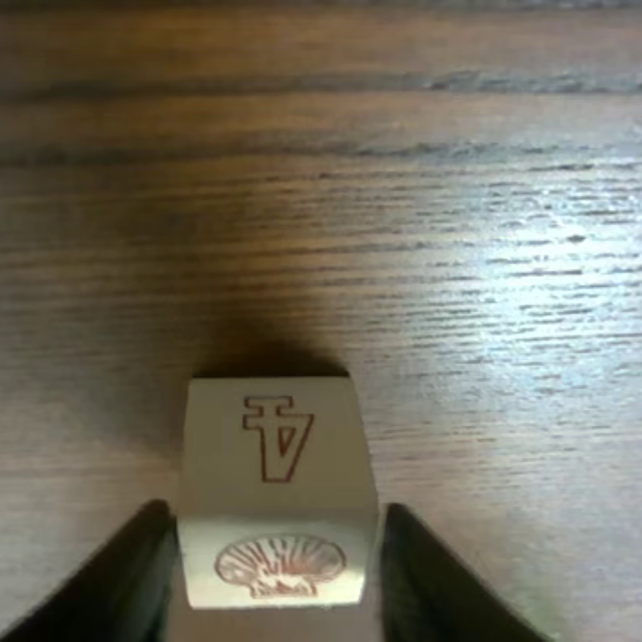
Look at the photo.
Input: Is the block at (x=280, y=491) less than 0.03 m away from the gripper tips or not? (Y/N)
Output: Y.
